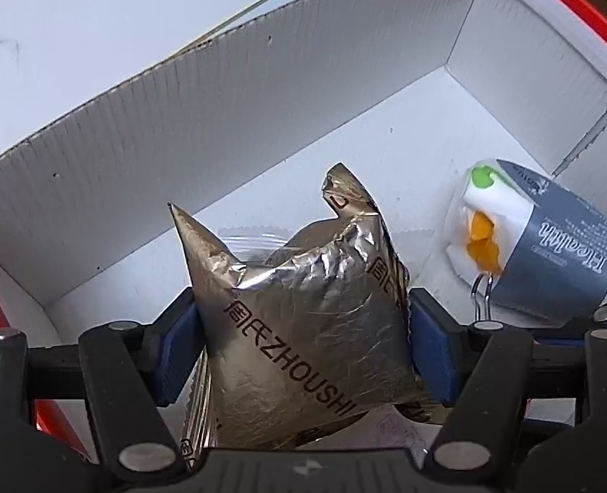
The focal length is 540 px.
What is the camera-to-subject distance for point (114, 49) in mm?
314

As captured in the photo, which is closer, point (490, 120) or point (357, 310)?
point (357, 310)

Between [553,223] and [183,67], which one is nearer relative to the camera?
[183,67]

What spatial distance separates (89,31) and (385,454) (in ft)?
1.123

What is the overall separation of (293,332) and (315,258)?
0.018 metres

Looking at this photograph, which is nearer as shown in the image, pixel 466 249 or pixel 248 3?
pixel 466 249

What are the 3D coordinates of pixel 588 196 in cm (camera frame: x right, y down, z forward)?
(16.4, -2.4, 27.6)

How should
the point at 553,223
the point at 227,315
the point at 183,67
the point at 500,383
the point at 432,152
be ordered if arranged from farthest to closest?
the point at 432,152, the point at 553,223, the point at 183,67, the point at 227,315, the point at 500,383

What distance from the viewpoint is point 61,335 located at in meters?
0.224

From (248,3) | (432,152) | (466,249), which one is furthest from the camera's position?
(248,3)

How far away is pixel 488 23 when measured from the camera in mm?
258

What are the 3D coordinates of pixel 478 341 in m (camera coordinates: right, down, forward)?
(0.034, 0.019, 0.100)

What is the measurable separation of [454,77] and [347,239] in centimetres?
22.4

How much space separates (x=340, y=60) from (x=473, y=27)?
0.309 ft

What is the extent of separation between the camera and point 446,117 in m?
0.295

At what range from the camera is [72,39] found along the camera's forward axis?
31.3cm

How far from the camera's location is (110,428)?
0.226ft

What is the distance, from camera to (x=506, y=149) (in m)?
0.291

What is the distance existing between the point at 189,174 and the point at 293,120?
2.28 inches

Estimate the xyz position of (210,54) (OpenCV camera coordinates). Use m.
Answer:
(-0.033, -0.067, 0.177)

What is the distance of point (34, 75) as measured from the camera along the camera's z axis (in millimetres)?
297

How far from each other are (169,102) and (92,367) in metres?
0.123

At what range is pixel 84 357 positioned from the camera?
87 mm
